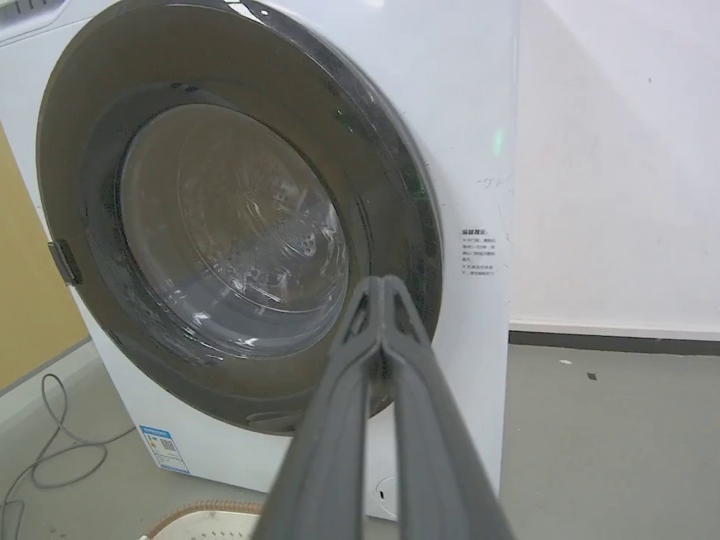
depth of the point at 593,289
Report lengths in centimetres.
81.4 cm.
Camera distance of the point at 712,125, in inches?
24.7 in.
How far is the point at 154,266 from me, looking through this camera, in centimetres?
50.1 cm.
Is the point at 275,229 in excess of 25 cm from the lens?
Yes.
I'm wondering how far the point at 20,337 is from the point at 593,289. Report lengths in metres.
1.416 m.
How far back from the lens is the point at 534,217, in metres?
0.789 m.
